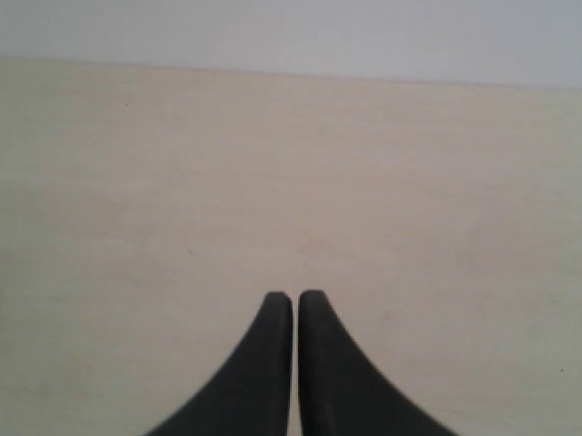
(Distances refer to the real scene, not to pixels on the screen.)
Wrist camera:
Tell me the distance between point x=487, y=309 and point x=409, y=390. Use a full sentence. The distance separating point x=487, y=309 and point x=409, y=390 is roughly 8.9 cm.
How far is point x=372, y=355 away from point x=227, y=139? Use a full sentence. The estimated distance from point x=227, y=139 to point x=372, y=355 is 29.1 cm.
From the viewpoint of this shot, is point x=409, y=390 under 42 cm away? Yes
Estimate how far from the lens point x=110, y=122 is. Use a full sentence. The camera sees point x=110, y=122 at a depth of 54.5 cm.
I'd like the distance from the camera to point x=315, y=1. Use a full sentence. Looking through the camera, point x=315, y=1 is about 61.1 cm away.
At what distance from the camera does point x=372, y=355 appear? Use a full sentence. Looking through the camera, point x=372, y=355 is about 31.4 cm away.
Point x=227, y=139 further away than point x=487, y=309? Yes
